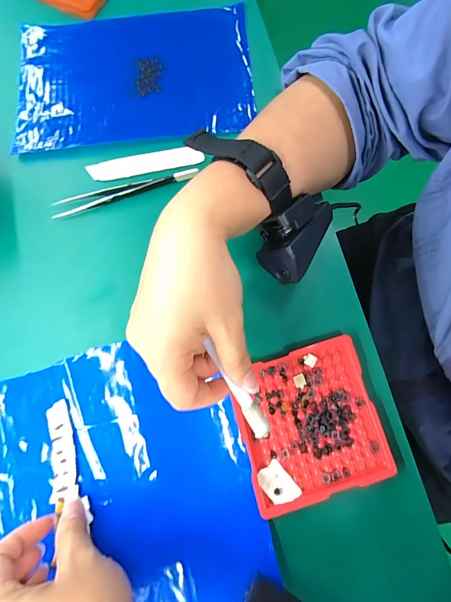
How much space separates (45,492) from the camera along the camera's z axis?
301 millimetres

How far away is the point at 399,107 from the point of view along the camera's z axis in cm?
21.6

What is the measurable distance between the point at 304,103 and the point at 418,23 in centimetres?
9.3

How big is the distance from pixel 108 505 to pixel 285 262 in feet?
0.723

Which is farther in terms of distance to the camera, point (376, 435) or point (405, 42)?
point (376, 435)

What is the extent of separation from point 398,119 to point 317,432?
0.242 meters

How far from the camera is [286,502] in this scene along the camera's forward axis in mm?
261

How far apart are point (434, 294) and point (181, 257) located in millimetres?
237

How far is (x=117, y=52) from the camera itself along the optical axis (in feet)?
1.050

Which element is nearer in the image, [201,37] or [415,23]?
[415,23]

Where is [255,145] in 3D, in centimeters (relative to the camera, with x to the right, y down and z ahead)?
(2.0, -10.3, 20.8)

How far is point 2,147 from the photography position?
33.7 cm

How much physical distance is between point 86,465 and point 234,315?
0.180m

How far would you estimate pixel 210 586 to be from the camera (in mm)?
278

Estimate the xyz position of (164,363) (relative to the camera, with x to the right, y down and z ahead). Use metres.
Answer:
(-0.030, 0.031, 0.197)

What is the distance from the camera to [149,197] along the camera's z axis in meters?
0.303

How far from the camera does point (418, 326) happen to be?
0.320 m

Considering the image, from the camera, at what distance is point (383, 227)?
0.440m

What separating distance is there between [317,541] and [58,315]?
0.840 ft

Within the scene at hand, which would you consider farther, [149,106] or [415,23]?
[149,106]

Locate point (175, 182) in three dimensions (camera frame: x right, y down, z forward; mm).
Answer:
(-43, -107, 298)

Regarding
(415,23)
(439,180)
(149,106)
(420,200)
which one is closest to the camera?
(415,23)

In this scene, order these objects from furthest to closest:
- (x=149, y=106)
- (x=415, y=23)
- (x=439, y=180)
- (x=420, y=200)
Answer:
(x=149, y=106) → (x=420, y=200) → (x=439, y=180) → (x=415, y=23)
